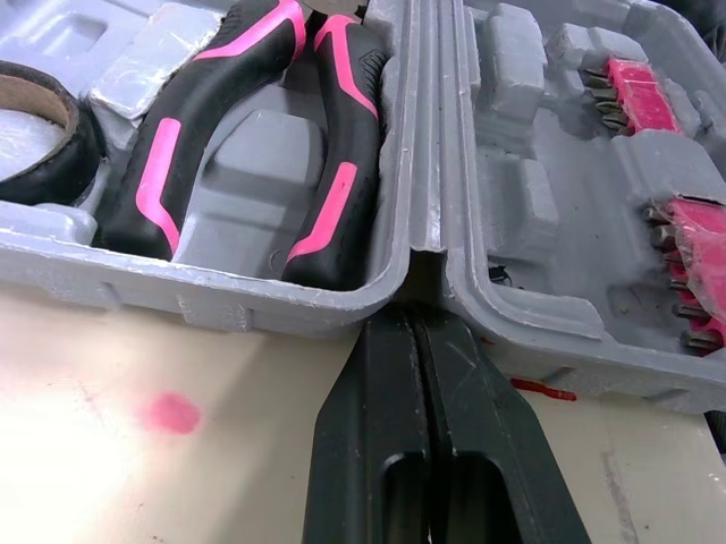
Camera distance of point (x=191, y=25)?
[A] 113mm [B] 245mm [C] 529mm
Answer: A
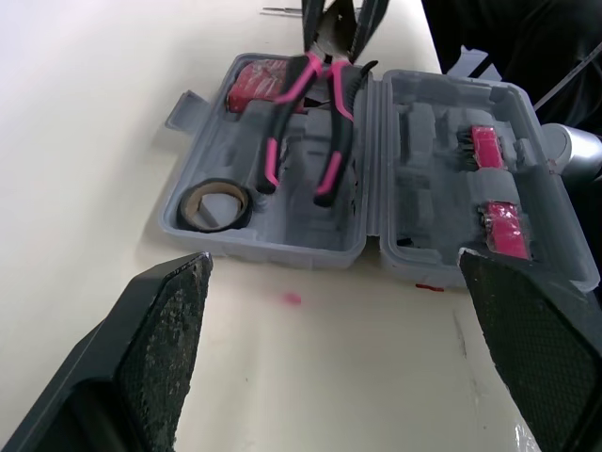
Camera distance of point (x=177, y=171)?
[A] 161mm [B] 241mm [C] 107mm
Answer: B
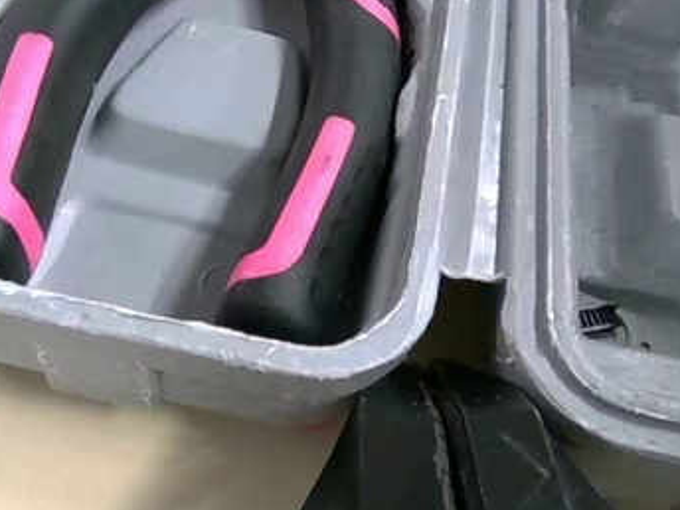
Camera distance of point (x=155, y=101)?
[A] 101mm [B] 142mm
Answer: A
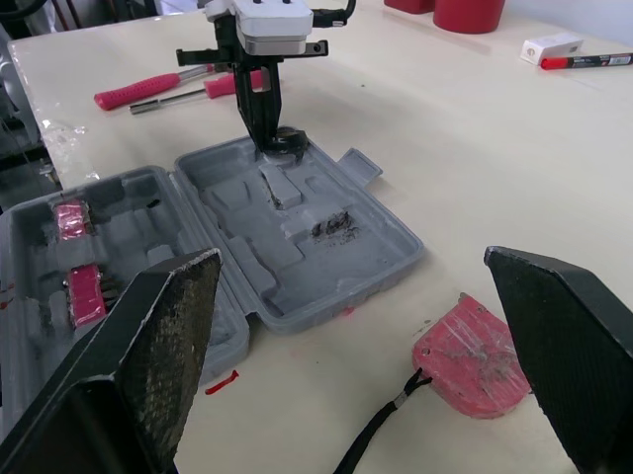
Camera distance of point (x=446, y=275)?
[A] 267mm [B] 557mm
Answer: A
